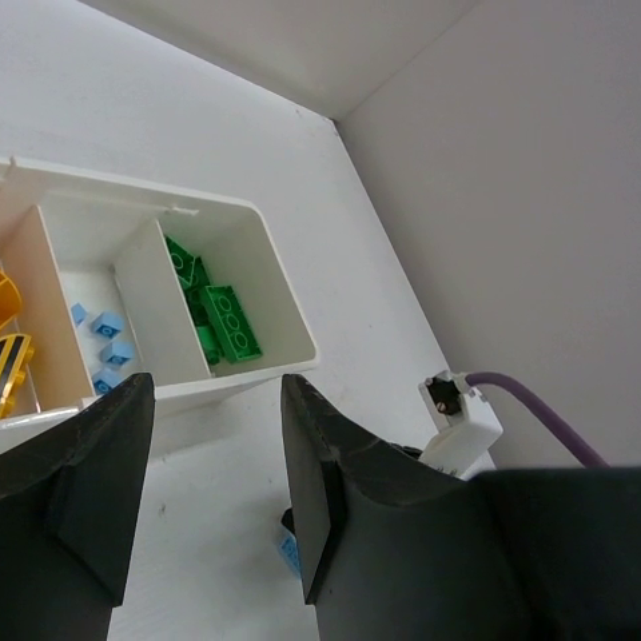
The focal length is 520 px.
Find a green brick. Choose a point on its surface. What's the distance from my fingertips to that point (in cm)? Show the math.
Where the fingertips would meet: at (224, 385), depth ≈ 14.9 cm
Green brick: at (234, 333), depth ≈ 41.1 cm
Forward = object depth - fingertip depth = 41.1 - 14.9 = 26.2 cm
Right of the fingertips ≈ -0.2 cm
Down from the fingertips ≈ -1.2 cm
Total distance = sqrt(forward^2 + right^2 + down^2) = sqrt(26.2^2 + (-0.2)^2 + (-1.2)^2) = 26.2 cm
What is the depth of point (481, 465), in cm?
71.1
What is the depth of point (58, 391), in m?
0.297
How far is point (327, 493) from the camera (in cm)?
7.9
